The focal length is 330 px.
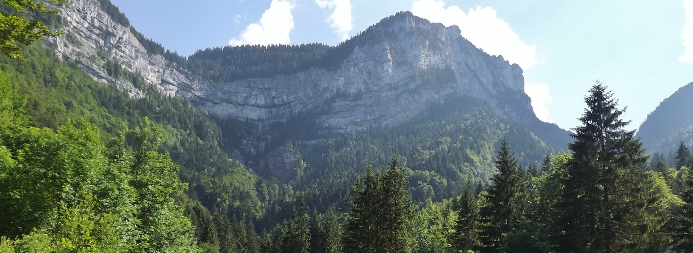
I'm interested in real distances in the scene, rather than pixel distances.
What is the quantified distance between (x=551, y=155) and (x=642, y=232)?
3627 cm

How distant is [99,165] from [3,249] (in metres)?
5.73

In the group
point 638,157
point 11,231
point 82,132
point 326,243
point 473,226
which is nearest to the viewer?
point 11,231

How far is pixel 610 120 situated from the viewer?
63.3 feet

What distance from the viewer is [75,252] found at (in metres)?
10.6

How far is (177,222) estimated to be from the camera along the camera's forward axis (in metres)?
18.3

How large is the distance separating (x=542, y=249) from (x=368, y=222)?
40.2 feet

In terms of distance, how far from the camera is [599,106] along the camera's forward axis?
19797 mm

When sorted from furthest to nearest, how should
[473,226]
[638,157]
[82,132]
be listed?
[473,226], [638,157], [82,132]

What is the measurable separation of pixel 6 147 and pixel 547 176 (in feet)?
124

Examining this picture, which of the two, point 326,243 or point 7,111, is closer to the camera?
point 7,111

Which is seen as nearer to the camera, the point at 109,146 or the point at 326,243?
the point at 109,146

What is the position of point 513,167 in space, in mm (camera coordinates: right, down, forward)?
(12391, 3068, 24516)

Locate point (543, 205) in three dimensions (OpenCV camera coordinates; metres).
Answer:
(16.19, 6.53, 27.20)

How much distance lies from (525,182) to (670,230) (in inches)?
569

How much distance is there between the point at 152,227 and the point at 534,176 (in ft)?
224

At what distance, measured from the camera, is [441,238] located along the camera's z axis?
133 ft

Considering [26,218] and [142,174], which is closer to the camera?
[26,218]

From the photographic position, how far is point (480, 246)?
25.0 m

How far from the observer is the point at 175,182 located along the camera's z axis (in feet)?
63.8

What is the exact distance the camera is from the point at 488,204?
34594 mm

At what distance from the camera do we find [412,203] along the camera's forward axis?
27766 millimetres

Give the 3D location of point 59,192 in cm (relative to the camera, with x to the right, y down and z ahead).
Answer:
(-1122, 256, 1292)
